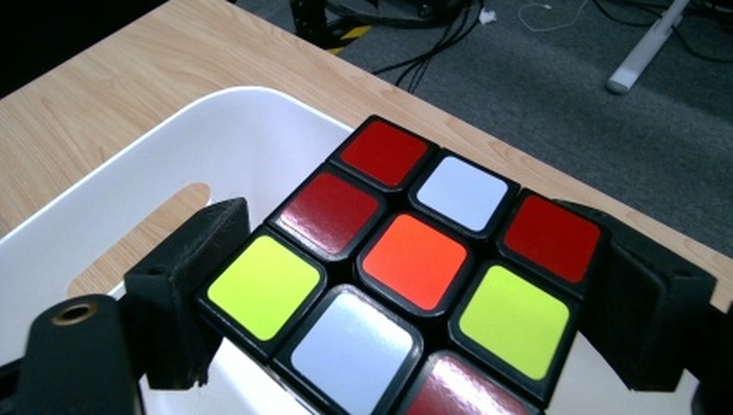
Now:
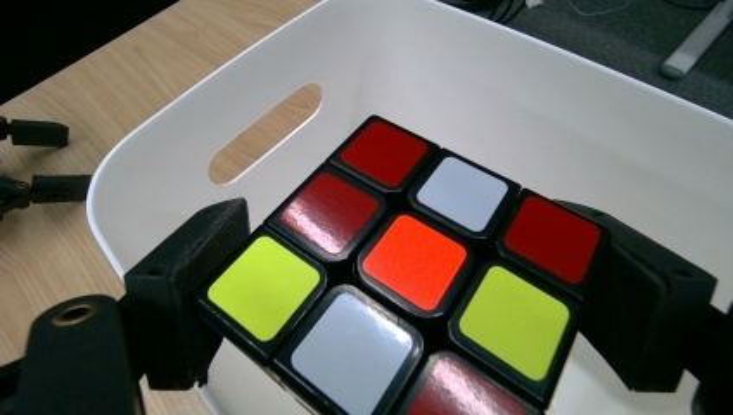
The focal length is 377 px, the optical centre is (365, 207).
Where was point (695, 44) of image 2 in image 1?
[637, 59]
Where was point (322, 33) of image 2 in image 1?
[195, 134]
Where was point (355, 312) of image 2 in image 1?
moved
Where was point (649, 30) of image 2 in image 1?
[595, 45]
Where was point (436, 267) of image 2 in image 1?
moved
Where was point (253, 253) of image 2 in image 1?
moved
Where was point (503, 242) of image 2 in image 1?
on the gripper
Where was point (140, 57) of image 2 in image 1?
[48, 111]
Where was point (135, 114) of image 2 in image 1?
[37, 179]
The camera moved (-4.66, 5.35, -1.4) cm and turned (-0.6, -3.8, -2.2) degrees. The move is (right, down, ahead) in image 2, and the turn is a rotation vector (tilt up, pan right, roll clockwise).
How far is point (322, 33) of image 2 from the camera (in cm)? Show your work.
In image 1: (195, 134)
Lens distortion: small
With the camera's turn undone = (195, 134) rotated by (0.6, 3.8, 2.2) degrees = (227, 126)
Disparity in x = 227 − 322 = -95 px
Pixels from centre = 227 − 365 = -138 px
Depth = (focal length × move right − pixels from centre × move ahead) ÷ disparity = (377 × (-4.66) − (-138) × (-1.4)) ÷ (-95) = (-1756.82 − 193.2) ÷ (-95) = -1950.02 ÷ (-95) = 20.5 cm
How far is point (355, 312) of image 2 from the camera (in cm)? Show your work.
In image 1: it moved, so can't triangulate
Depth by eye ≈ 6.6 cm
